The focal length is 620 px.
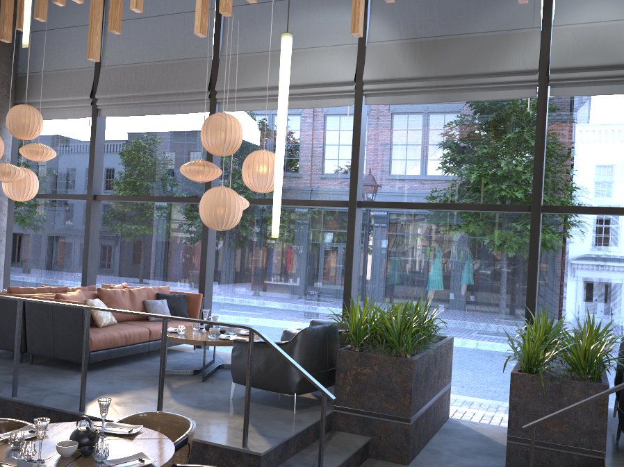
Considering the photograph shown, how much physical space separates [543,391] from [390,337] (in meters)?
1.29

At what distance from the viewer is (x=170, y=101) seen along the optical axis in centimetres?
859

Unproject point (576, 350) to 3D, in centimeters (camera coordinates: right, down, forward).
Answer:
(209, 92, 492)

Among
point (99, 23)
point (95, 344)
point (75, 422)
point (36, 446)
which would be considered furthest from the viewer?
point (95, 344)

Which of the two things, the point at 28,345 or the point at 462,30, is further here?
the point at 462,30

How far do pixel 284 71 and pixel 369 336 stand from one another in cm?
314

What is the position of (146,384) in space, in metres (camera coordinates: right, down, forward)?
(-1.62, 1.48, 5.96)

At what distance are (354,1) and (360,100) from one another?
2909 mm

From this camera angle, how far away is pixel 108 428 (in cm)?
382

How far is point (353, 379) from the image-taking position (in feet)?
17.8

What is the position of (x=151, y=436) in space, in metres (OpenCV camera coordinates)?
(-0.99, 1.25, 3.74)

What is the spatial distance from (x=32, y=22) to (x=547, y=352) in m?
8.97

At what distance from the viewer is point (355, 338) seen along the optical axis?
5.49 metres

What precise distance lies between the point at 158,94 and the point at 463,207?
4.50 meters

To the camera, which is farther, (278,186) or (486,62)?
(486,62)

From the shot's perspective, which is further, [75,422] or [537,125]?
[537,125]

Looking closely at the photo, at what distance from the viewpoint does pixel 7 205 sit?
9577 mm

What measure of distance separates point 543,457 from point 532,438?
1.40m

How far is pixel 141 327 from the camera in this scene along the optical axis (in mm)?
7099

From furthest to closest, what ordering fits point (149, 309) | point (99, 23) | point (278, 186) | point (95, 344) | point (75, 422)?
point (149, 309), point (95, 344), point (99, 23), point (75, 422), point (278, 186)

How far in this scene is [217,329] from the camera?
6.64 meters

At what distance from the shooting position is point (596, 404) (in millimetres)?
4665

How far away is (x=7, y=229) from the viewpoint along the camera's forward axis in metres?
9.84
